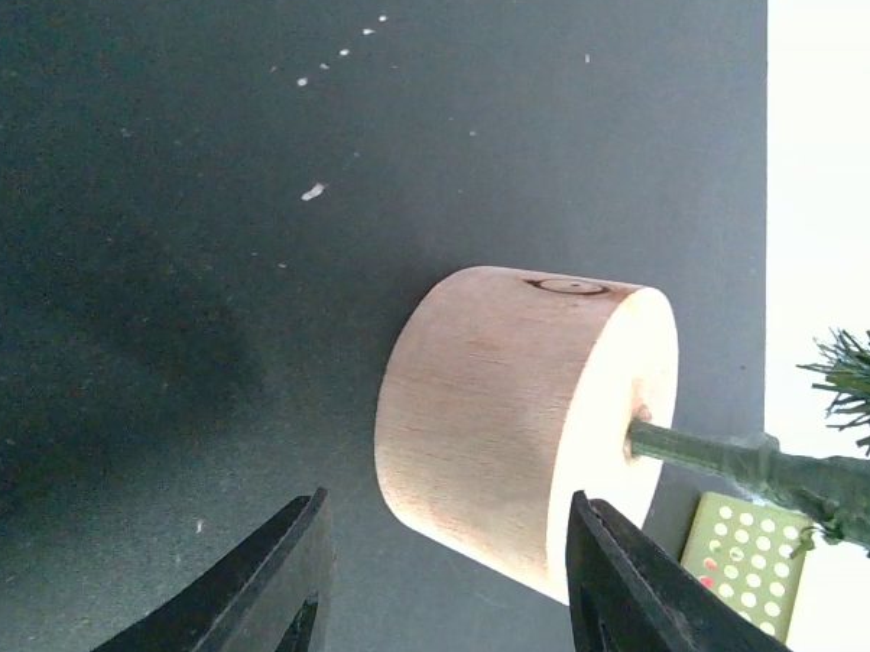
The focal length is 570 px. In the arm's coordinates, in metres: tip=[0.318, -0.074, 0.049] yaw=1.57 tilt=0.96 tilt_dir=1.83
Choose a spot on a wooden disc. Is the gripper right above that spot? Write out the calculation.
Wooden disc: at (522, 372)
Going straight down, the gripper lands at: (289, 460)
Offset right in the image: about 0.033 m
Offset up in the image: about 0.018 m
Image right, in the arm's axes = (cos(yaw), sin(yaw)) = (cos(1.57), sin(1.57)) = (0.001, 1.000)
Image up, in the arm's axes = (-sin(yaw), cos(yaw)) = (-1.000, 0.001)
Move = offset right * image right + offset up * image up = 0.033 * (0.001, 1.000) + 0.018 * (-1.000, 0.001) = (-0.018, 0.033) m
New position = tip + move = (0.318, -0.074) + (-0.018, 0.033) = (0.300, -0.041) m
Distance to move = sqrt((-0.018)^2 + 0.033^2) = 0.038 m
Lined up (within 0.02 m)? 0.038 >= 0.02, so no
